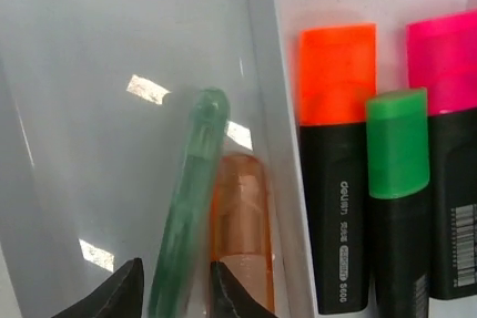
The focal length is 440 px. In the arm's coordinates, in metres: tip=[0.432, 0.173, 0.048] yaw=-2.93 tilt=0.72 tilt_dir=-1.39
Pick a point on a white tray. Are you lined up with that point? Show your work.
White tray: at (66, 43)
Spot straight below the gripper: (175, 265)
Gap right in the picture ~ -0.040 m
Gap up in the picture ~ 0.078 m
Picture right, in the arm's axes = (cos(yaw), sin(yaw)) = (cos(-2.93), sin(-2.93)) = (-0.978, -0.210)
Picture up, in the arm's axes = (-sin(yaw), cos(yaw)) = (0.210, -0.978)
Move = gap right * picture right + gap up * picture up = -0.040 * (-0.978, -0.210) + 0.078 * (0.210, -0.978) = (0.056, -0.068) m
Goal = tip + move = (0.432, 0.173) + (0.056, -0.068) = (0.488, 0.105) m
Distance to move = sqrt(0.056**2 + (-0.068)**2) = 0.088 m
Lined up (within 0.02 m)? 0.088 >= 0.02, so no
